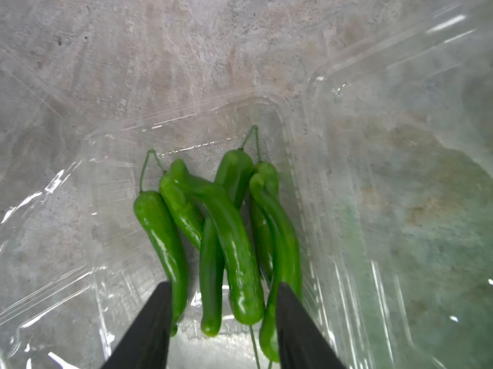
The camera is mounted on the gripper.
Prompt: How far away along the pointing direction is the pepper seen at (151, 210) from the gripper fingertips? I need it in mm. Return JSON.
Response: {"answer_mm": 78}

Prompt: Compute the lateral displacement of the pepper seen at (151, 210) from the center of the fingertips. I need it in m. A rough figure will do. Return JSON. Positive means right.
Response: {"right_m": -0.06}

